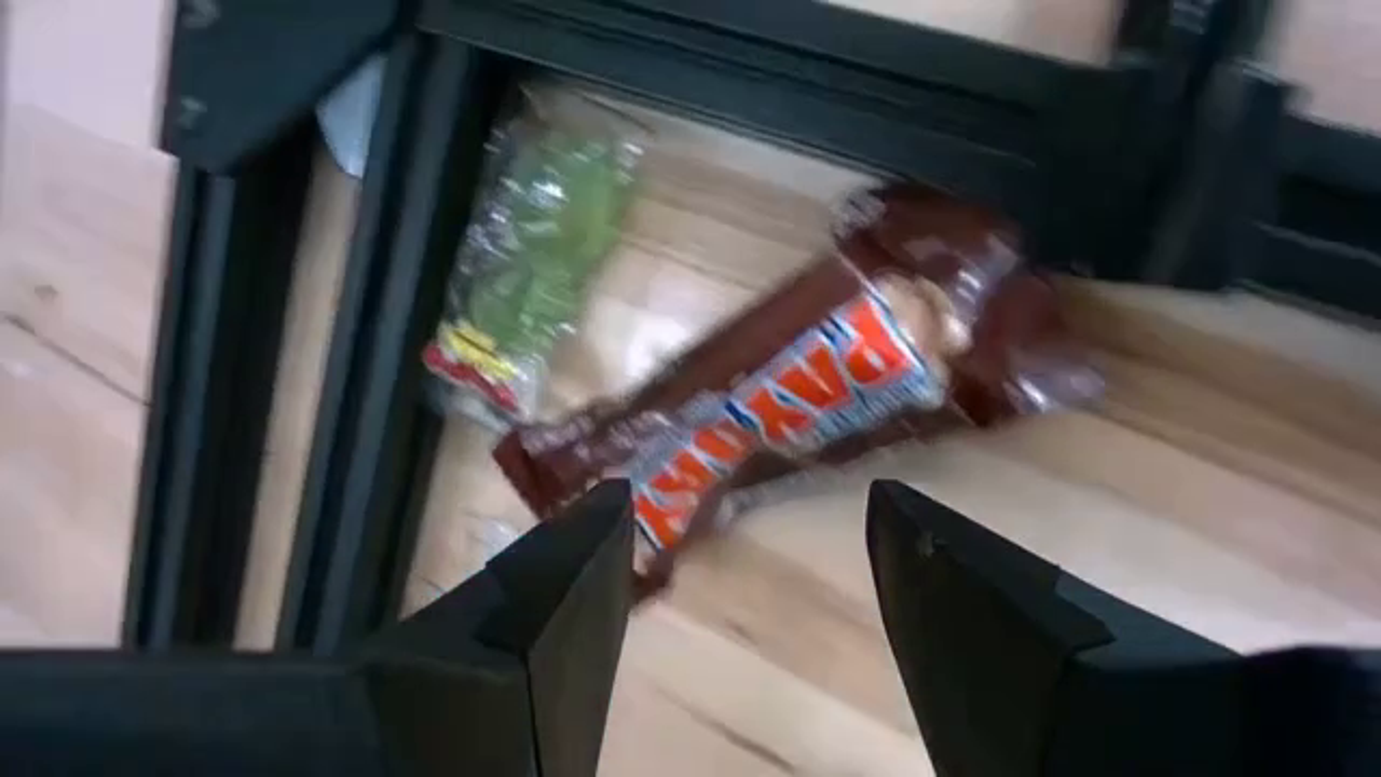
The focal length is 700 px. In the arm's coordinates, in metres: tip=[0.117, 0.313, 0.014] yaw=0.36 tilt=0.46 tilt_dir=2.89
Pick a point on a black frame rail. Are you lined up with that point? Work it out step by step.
Black frame rail: pixel (238, 370)
Going straight down, the gripper lands at: (789, 491)
Offset right in the picture ≈ -0.137 m
Offset up in the picture ≈ 0.019 m
Picture right, in the arm's axes = (cos(yaw), sin(yaw)) = (cos(0.36), sin(0.36)) = (0.936, 0.352)
Picture up, in the arm's axes = (-sin(yaw), cos(yaw)) = (-0.352, 0.936)
Move = offset right * picture right + offset up * picture up = -0.137 * (0.936, 0.352) + 0.019 * (-0.352, 0.936) = (-0.135, -0.030) m
Goal = tip + move = (0.117, 0.313) + (-0.135, -0.030) = (-0.018, 0.283) m
Distance to move = sqrt((-0.135)^2 + (-0.030)^2) = 0.138 m
Lined up (within 0.02 m)? 0.138 >= 0.02, so no
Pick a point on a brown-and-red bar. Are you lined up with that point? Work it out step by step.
Brown-and-red bar: pixel (788, 411)
Going straight down, the gripper lands at: (789, 491)
Offset right in the picture ≈ 0.002 m
Offset up in the picture ≈ 0.015 m
Picture right, in the arm's axes = (cos(yaw), sin(yaw)) = (cos(0.36), sin(0.36)) = (0.936, 0.352)
Picture up, in the arm's axes = (-sin(yaw), cos(yaw)) = (-0.352, 0.936)
Move = offset right * picture right + offset up * picture up = 0.002 * (0.936, 0.352) + 0.015 * (-0.352, 0.936) = (-0.003, 0.015) m
Goal = tip + move = (0.117, 0.313) + (-0.003, 0.015) = (0.114, 0.328) m
Distance to move = sqrt((-0.003)^2 + 0.015^2) = 0.015 m
Lined up (within 0.02 m)? 0.015 < 0.02, so yes
